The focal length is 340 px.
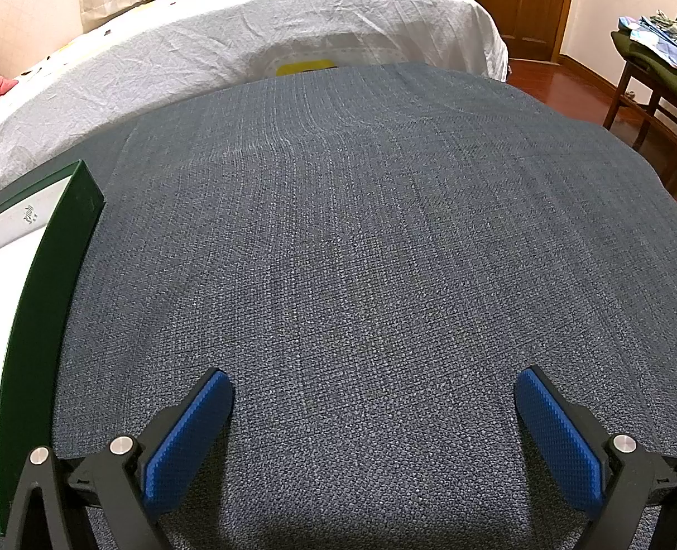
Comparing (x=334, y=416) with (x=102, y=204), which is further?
(x=102, y=204)

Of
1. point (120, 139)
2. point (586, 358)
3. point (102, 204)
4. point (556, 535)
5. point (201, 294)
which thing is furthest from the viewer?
point (120, 139)

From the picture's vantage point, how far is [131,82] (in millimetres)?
316

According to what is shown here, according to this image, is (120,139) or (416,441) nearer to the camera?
(416,441)

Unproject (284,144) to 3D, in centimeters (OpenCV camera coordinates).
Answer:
(-3.6, -8.5, 21.3)

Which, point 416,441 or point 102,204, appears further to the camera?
point 102,204

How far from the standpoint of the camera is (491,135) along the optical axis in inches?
8.04

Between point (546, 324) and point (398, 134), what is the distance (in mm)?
152

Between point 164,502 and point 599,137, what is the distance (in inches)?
13.17

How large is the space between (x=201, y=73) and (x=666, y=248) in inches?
18.31

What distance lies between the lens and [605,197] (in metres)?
0.160

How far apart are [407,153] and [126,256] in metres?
0.173

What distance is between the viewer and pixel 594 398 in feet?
0.316

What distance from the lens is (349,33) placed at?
0.332m

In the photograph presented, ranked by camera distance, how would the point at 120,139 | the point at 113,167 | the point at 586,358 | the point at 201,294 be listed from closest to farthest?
the point at 586,358, the point at 201,294, the point at 113,167, the point at 120,139

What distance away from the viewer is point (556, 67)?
1661 mm

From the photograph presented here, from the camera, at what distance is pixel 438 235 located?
0.499 feet

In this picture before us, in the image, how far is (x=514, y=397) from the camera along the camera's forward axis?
0.340 feet

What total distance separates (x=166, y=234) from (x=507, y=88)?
0.308 m

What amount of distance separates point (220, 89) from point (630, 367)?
0.446 metres

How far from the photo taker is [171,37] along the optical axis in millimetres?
296

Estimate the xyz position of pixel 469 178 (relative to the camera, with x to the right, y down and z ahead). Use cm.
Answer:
(7.2, -5.4, 17.6)

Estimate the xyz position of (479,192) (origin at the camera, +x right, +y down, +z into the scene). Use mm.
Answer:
(75, -45, 169)
